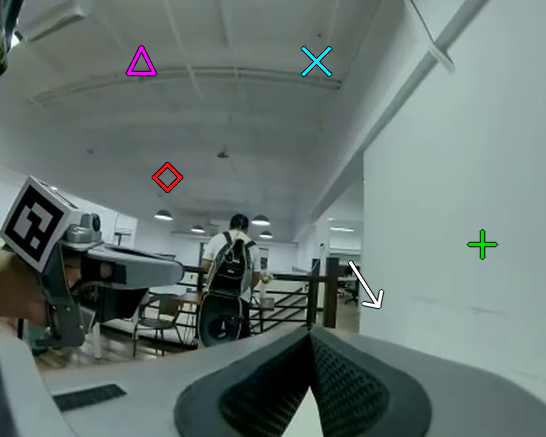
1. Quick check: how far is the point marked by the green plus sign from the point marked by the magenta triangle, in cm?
390
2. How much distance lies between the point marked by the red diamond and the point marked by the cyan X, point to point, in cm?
561
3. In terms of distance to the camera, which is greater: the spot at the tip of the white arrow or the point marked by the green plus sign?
spot at the tip of the white arrow
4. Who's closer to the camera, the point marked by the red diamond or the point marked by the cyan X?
point marked by the cyan X
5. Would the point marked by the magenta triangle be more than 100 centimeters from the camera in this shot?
Yes.
